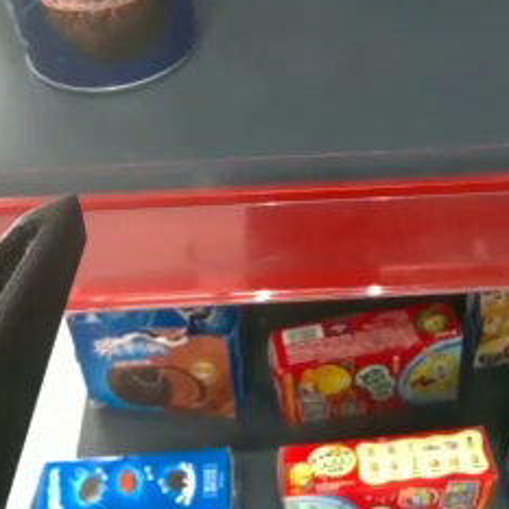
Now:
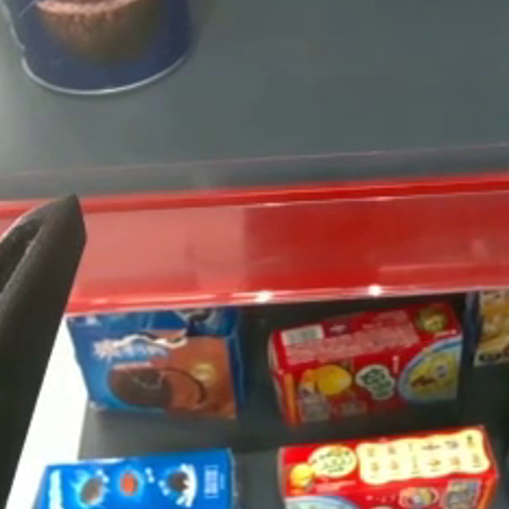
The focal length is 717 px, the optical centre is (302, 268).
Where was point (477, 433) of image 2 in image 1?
[476, 434]
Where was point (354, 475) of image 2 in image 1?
[354, 474]
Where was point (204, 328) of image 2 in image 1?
[204, 327]
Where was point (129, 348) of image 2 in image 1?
[130, 346]
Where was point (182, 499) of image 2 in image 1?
[181, 497]
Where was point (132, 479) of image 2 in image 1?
[130, 477]
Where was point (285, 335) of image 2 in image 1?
[285, 334]
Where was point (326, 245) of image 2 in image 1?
[329, 245]
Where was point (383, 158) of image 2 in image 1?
[387, 158]
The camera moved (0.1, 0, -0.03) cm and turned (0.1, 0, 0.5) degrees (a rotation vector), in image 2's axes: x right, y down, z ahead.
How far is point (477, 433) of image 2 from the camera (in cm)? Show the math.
Match in image 1: (476, 434)
Lens distortion: small
Without the rotation = (476, 434) rotated by (-0.1, 0, -0.5) degrees = (478, 434)
Shift in x = 478 − 477 = 1 px, too small to triangulate
Estimated depth ≈ 49.7 cm
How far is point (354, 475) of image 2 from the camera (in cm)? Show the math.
Match in image 1: (354, 474)
Lens distortion: small
Without the rotation = (354, 474) rotated by (-0.1, 0, -0.5) degrees = (356, 475)
Shift in x = 356 − 354 = 2 px, too small to triangulate
Estimated depth ≈ 48.1 cm
